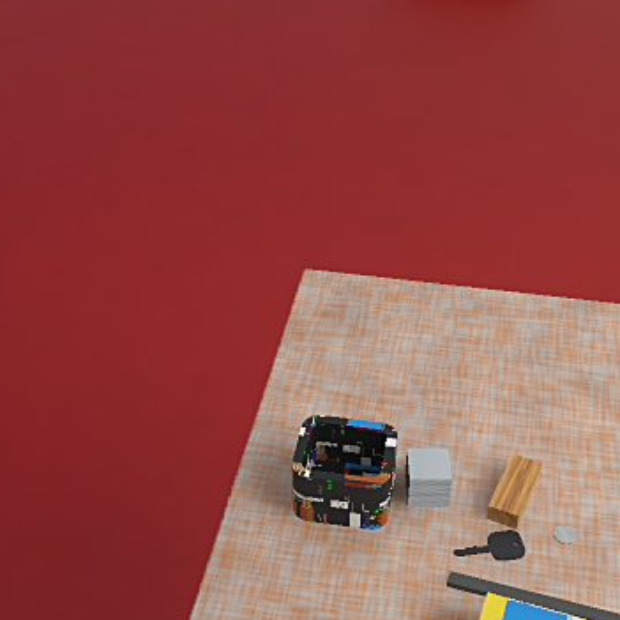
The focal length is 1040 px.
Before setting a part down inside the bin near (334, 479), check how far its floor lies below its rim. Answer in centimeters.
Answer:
about 4.7 cm
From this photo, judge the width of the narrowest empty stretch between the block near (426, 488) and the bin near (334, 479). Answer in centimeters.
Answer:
about 0.9 cm
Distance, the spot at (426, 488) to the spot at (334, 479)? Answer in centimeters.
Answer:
about 8.5 cm
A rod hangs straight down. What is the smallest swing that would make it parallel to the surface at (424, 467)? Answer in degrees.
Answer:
about 90°
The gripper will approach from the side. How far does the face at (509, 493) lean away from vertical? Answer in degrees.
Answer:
about 90°
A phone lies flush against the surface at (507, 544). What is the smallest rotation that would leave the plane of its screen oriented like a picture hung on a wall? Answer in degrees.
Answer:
about 89°
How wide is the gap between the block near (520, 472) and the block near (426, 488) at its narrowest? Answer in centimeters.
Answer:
about 3.3 cm
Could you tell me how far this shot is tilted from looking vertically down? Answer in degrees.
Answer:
about 51°
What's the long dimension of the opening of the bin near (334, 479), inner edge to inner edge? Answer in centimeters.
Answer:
about 6.5 cm
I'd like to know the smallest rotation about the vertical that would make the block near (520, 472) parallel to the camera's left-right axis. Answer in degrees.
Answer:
about 64°
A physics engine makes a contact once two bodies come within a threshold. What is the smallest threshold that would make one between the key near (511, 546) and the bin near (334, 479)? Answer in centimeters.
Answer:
about 6.2 cm
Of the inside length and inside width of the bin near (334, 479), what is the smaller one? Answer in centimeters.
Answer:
about 5.5 cm
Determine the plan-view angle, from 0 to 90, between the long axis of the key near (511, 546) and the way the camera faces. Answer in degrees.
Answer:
about 82°
